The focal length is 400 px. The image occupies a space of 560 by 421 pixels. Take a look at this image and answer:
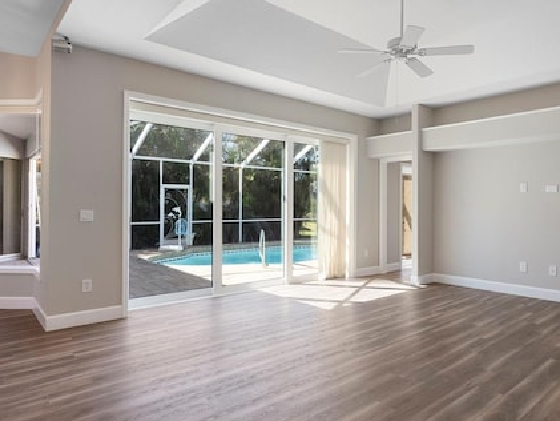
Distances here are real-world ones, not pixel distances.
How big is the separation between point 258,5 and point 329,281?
4198mm

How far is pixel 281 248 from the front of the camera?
6348 millimetres

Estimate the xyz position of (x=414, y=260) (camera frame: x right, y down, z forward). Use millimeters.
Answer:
(2178, 807, 6197)

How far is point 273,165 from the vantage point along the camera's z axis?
6.25 m

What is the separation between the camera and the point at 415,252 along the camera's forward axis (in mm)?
6197

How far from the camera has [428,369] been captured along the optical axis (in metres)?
2.98

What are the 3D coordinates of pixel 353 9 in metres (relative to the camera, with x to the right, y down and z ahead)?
(0.79, -2.13, 4.17)

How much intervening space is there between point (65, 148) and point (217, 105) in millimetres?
1840

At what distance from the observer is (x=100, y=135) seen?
4.58m

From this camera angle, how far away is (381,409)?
7.97 feet

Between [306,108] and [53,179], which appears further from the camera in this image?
[306,108]

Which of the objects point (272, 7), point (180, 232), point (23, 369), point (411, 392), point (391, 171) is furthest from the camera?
point (391, 171)

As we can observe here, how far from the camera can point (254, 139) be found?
236 inches

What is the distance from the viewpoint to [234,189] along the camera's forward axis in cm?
579

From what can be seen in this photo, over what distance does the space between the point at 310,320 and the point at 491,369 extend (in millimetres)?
1942

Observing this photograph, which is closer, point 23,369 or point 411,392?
point 411,392

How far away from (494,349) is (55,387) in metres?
3.46

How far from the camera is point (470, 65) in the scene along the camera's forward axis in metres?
4.96

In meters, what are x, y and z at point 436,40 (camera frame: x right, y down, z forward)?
(1.96, -2.10, 4.73)

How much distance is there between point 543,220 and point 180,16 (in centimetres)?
509

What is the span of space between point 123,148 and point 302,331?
2.81m

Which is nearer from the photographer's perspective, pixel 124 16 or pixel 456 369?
pixel 456 369

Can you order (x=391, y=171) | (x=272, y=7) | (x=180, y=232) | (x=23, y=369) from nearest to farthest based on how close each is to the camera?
(x=23, y=369)
(x=272, y=7)
(x=180, y=232)
(x=391, y=171)
